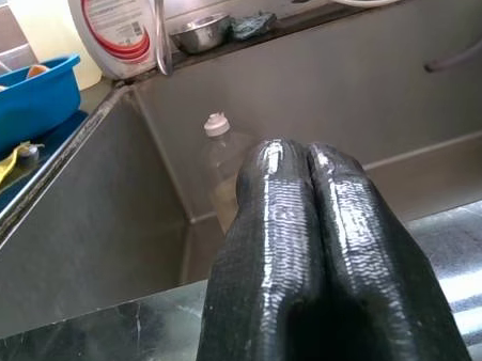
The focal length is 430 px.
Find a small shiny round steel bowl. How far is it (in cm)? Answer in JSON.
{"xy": [205, 33], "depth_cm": 54.1}
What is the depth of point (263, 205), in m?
0.068
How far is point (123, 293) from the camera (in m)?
0.369
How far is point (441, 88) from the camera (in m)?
0.590
